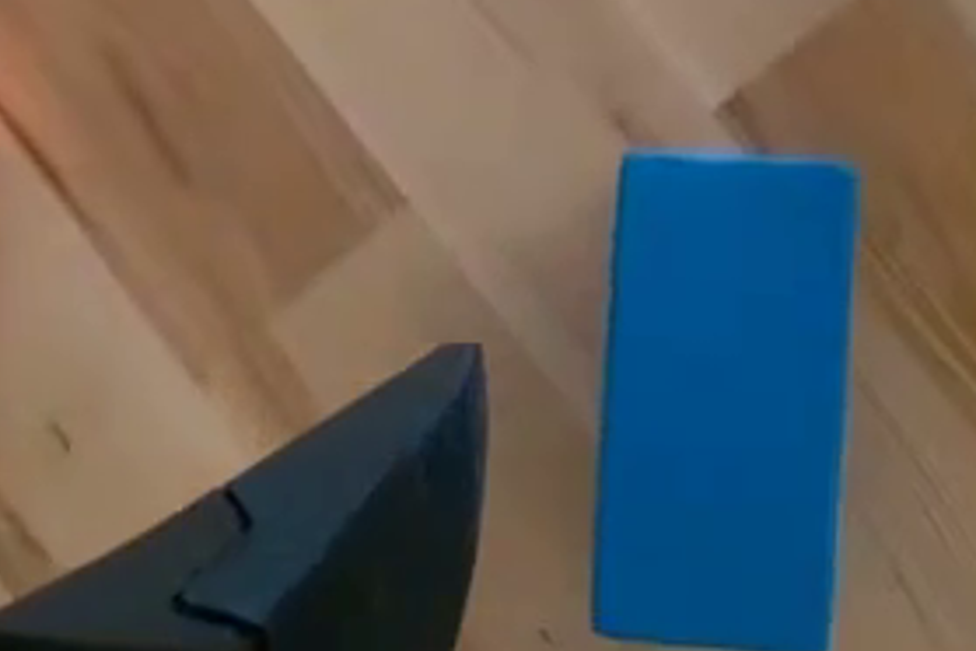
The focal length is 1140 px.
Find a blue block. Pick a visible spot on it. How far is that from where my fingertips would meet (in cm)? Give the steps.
Where the fingertips would meet: pixel (757, 387), depth ≈ 10.9 cm
Blue block: pixel (736, 225), depth ≈ 14.1 cm
Forward = object depth − fingertip depth = 14.1 − 10.9 = 3.2 cm
Right of the fingertips ≈ 0.1 cm
Down from the fingertips ≈ -1.5 cm
Total distance = √(forward² + right² + down²) = √(3.2² + 0.1² + (-1.5)²) = 3.5 cm
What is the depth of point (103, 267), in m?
0.180
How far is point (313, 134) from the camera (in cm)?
17.8
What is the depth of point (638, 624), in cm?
13.9
